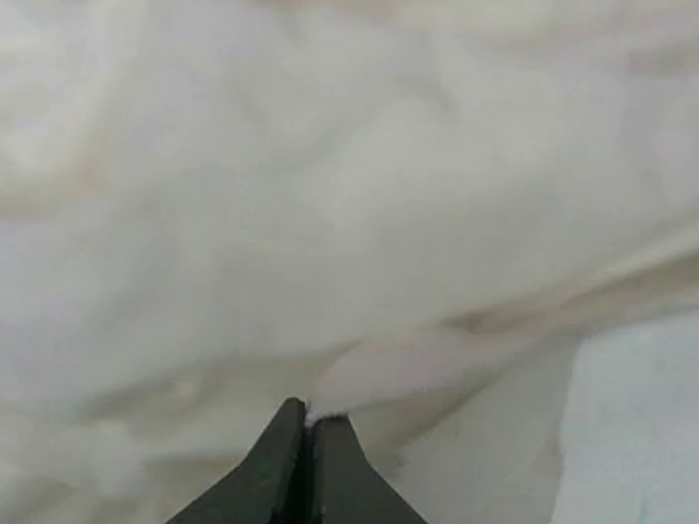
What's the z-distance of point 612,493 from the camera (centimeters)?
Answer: 24.9 centimeters
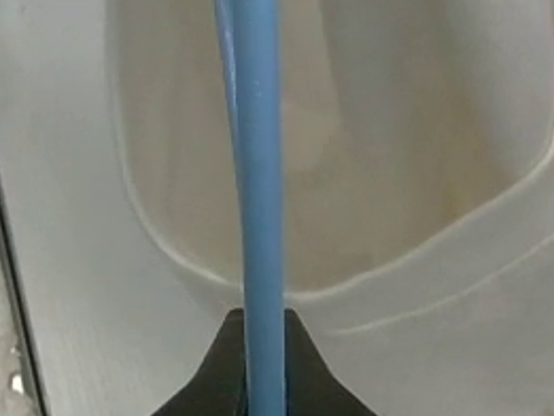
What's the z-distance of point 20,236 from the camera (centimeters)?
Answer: 46.8 centimeters
